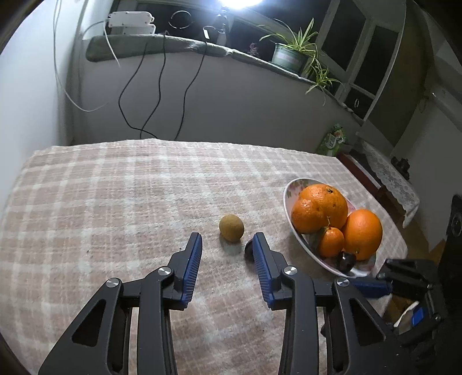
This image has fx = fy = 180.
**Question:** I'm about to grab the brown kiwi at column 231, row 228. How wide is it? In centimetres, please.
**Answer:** approx. 2.7 cm

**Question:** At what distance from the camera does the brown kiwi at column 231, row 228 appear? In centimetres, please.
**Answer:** approx. 17.6 cm

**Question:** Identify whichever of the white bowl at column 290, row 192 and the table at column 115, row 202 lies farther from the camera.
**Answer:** the white bowl

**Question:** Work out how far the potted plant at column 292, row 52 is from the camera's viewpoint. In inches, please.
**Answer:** approx. 20.5 in

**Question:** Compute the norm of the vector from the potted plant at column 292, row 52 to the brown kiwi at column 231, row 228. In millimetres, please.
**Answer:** approx. 739 mm

